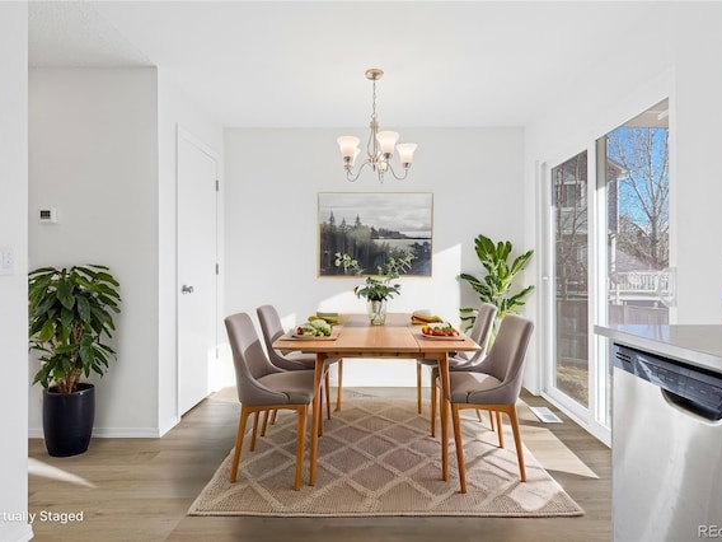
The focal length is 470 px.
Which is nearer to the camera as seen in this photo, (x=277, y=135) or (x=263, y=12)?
(x=263, y=12)

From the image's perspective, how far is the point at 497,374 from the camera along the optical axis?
9.42 ft

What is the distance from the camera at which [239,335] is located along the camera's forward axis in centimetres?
266

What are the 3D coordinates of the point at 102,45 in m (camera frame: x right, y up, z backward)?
(-1.61, 1.41, -2.97)

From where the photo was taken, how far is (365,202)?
4.71 m

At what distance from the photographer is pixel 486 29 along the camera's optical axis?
2727 millimetres

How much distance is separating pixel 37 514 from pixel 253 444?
1.10 metres

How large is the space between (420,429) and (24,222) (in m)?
2.58

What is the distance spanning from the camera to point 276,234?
475 centimetres

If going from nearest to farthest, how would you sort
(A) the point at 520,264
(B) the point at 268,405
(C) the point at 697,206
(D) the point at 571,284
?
1. (C) the point at 697,206
2. (B) the point at 268,405
3. (D) the point at 571,284
4. (A) the point at 520,264

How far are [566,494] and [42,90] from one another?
4109 millimetres

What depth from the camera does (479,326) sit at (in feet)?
11.4

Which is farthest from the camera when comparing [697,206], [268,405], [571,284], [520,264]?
[520,264]

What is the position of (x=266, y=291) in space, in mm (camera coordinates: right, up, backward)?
(-950, -211, -4743)

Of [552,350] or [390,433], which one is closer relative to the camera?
[390,433]

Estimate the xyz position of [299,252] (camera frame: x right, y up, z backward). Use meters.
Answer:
(-0.62, 0.19, -4.74)

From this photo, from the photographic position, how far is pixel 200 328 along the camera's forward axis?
4.12 metres

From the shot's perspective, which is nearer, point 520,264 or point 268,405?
point 268,405

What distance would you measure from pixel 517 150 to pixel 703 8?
2.59m

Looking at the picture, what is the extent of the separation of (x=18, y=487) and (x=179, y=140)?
256 centimetres

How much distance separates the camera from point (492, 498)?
2.30 metres

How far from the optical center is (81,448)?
9.77 ft

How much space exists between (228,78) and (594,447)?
361 cm
